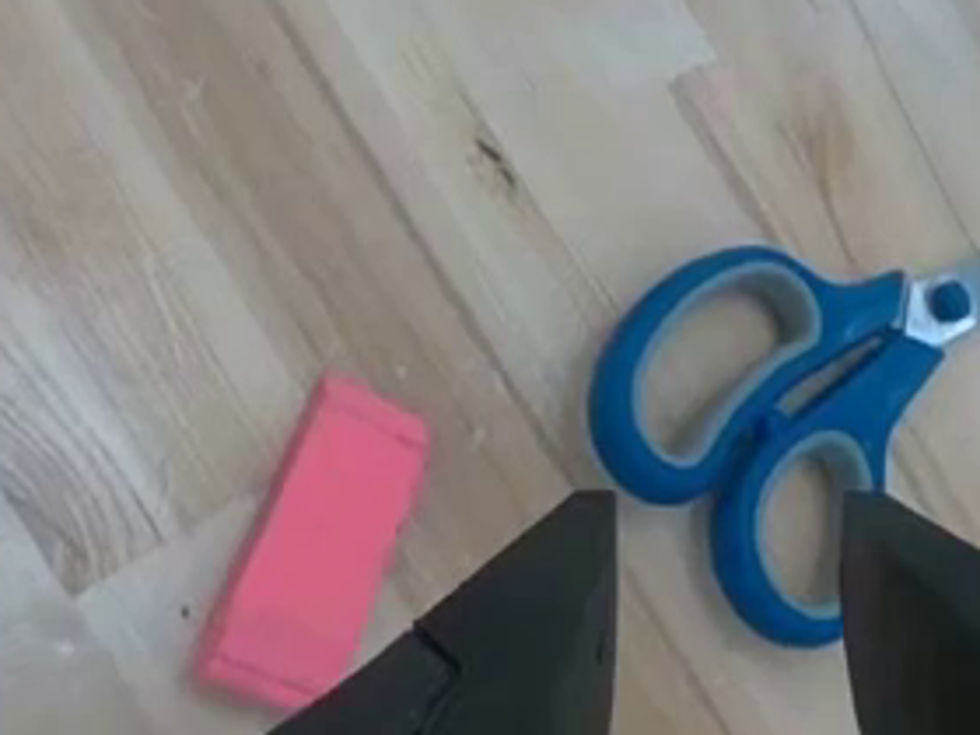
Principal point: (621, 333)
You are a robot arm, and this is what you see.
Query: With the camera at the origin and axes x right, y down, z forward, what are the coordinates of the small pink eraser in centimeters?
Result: (-4.7, 4.0, 15.9)
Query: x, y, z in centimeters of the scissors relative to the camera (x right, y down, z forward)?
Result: (5.9, -0.4, 25.4)
